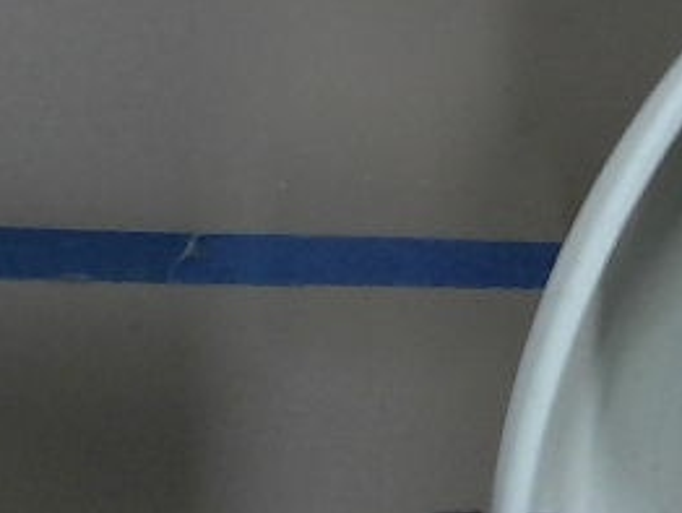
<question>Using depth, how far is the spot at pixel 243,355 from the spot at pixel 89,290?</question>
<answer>0.032 m</answer>
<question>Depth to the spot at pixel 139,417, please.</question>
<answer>0.239 m</answer>
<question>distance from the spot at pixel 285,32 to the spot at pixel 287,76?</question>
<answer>0.008 m</answer>
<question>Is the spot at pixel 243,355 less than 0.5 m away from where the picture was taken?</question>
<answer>yes</answer>
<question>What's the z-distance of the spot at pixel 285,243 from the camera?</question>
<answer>0.233 m</answer>
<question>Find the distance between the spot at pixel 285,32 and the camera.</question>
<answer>0.223 m</answer>
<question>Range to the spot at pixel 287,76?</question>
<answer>0.225 m</answer>
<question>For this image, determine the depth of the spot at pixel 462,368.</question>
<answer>0.246 m</answer>
